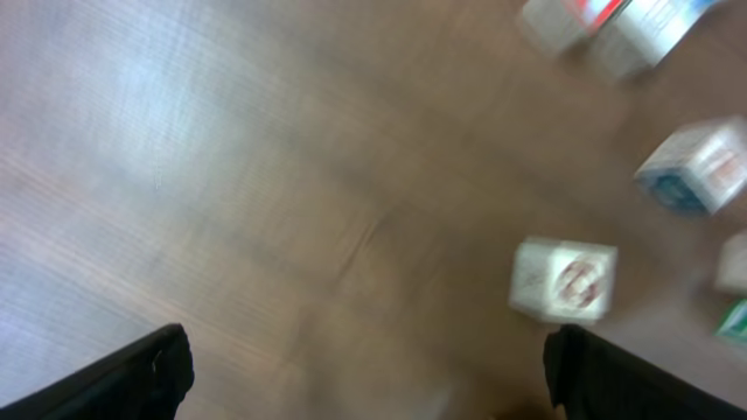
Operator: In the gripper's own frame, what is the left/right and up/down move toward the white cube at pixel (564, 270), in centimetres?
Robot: Right by 8.6 centimeters, down by 2.6 centimeters
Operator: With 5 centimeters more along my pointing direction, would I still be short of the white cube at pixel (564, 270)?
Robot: Yes
